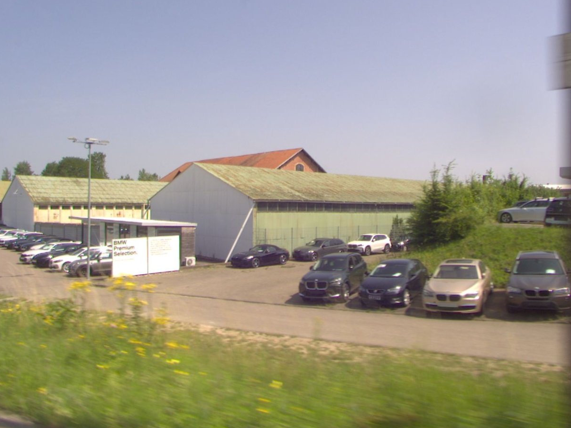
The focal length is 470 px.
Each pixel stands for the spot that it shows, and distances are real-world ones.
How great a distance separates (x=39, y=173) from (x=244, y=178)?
43988mm

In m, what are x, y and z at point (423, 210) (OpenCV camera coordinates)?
(7.51, -0.19, 25.36)

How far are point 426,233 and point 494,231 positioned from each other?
3.81m

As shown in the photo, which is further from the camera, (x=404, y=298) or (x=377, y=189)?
(x=377, y=189)

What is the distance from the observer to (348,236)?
134 feet

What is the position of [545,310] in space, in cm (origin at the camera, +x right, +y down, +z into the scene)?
(829, 295, 1488)

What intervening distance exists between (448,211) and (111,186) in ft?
191

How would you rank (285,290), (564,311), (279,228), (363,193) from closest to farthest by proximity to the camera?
(564,311), (285,290), (279,228), (363,193)

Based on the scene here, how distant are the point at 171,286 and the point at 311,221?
1731cm

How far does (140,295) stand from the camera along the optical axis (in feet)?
65.3

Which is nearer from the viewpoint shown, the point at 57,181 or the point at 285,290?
the point at 285,290

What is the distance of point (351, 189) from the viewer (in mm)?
45197

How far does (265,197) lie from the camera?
114 feet

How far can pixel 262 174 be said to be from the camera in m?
41.8

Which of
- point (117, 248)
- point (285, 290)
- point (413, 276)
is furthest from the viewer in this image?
point (117, 248)

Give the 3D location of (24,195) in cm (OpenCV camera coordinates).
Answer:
(-3548, -250, 6332)

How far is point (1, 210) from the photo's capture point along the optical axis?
75.1 meters

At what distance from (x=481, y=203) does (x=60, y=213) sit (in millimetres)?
52066

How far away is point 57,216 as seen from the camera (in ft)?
198

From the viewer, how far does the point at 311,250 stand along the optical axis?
32.7m

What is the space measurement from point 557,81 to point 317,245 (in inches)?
1236

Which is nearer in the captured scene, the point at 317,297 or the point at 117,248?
the point at 317,297

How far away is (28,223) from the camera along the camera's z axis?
202 feet
